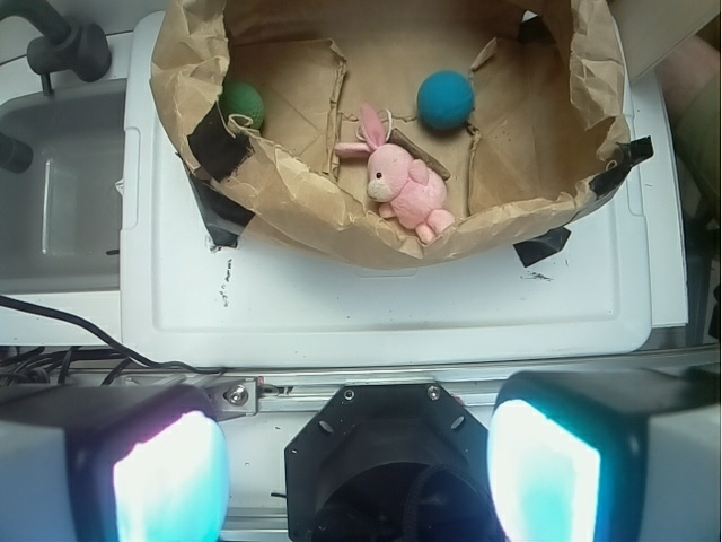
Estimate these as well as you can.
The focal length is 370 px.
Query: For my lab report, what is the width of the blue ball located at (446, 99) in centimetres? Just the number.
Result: 4.0
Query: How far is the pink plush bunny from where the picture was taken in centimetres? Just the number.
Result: 25.1
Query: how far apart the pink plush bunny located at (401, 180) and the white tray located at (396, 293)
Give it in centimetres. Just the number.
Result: 8.3
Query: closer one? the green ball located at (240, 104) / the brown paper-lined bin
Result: brown paper-lined bin
